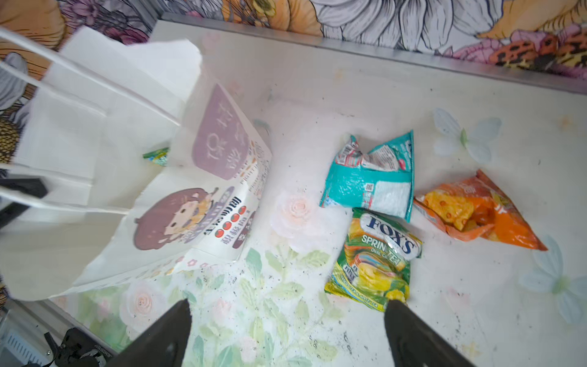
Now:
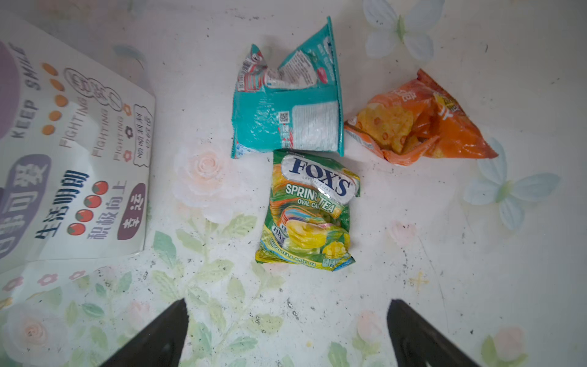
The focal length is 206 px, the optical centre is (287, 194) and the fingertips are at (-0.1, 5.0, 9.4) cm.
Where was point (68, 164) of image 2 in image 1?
[237, 193]
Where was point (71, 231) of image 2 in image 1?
[216, 234]
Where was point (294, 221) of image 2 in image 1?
[366, 264]
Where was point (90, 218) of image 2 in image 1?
[228, 228]
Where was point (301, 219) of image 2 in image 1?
[372, 264]
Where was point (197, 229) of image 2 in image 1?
[281, 254]
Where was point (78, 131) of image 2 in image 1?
[249, 176]
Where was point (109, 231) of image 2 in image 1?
[231, 239]
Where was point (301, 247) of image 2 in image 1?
[368, 287]
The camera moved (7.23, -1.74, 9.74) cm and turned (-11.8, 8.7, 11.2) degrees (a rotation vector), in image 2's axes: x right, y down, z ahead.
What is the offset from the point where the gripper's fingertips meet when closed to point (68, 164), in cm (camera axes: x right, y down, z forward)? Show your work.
In image 1: (237, 193)
Lens distortion: small
Without the rotation = (237, 193) rotated by (11.8, -8.7, -11.2) degrees = (198, 163)
Shift in x = 198 - 68 = 130 px
Pixels from centre = 198 - 287 = -89 px
Depth = (focal length * move right - pixels from centre * move ahead) / shift = (206 * 7.23 - (-89) * 9.74) / 130 = (1489.38 - (-866.86)) / 130 = 2356.24 / 130 = 18.1 cm
Right of the camera = (x - centre x) * depth / focal length = (68 - 287) * 18.1 / 206 = -19.2 cm
Down from the camera = (y - centre y) * depth / focal length = (164 - 194) * 18.1 / 206 = -2.6 cm
Offset = (right, down, depth) - fingertips = (-19.2, -2.6, 18.1) - (-0.1, 5.0, 9.4) = (-19.1, -7.6, 8.7) cm
Between the fingers? no
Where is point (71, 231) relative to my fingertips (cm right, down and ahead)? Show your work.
In image 1: (216, 234)
Lens distortion: small
Without the rotation = (216, 234) rotated by (11.8, -8.7, -11.2) degrees = (187, 209)
Shift in x = 187 - 71 = 116 px
Pixels from centre = 187 - 287 = -100 px
Depth = (focal length * move right - pixels from centre * move ahead) / shift = (206 * 7.23 - (-100) * 9.74) / 116 = (1489.38 - (-974)) / 116 = 2463.38 / 116 = 21.2 cm
Right of the camera ~ -22.4 cm
Down from the camera ~ 3.5 cm
Offset = (right, down, depth) - fingertips = (-22.4, 3.5, 21.2) - (-0.1, 5.0, 9.4) = (-22.3, -1.5, 11.8) cm
Between the fingers? no
